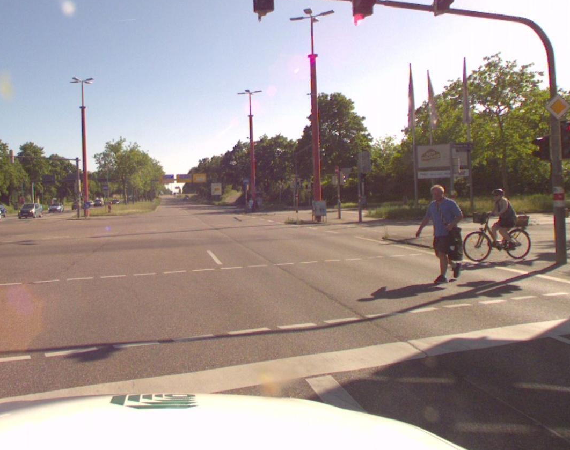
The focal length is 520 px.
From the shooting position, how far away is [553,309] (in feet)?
26.7

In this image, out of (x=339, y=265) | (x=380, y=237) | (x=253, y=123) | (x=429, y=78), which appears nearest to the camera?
(x=339, y=265)

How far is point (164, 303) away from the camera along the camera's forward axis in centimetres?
774

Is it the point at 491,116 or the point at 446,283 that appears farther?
the point at 491,116

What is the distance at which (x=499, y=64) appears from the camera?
4079 cm

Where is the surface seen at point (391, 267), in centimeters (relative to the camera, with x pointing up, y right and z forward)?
(-88, 211, 1243)

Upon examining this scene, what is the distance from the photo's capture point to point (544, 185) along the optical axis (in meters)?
83.1

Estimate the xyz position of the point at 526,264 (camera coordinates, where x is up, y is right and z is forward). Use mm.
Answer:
(-819, 5020, 13375)

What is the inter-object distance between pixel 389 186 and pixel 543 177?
77.1 feet

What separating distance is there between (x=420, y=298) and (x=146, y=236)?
46.4 feet

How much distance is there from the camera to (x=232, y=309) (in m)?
7.48

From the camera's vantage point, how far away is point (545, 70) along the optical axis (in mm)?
39866

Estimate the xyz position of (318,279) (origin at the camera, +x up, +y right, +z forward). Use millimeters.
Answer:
(-1012, 508, 10489)

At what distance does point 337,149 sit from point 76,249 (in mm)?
51565

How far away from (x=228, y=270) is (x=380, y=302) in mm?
3983

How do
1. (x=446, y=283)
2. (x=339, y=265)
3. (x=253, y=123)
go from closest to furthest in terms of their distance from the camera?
(x=446, y=283)
(x=339, y=265)
(x=253, y=123)

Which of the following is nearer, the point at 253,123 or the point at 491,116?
the point at 491,116

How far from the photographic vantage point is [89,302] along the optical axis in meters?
7.63

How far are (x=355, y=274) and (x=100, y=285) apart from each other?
5010 mm

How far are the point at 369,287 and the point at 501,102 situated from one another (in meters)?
36.2

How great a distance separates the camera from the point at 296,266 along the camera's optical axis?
12.2m

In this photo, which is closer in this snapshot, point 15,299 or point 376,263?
point 15,299

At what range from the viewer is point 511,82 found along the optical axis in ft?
128
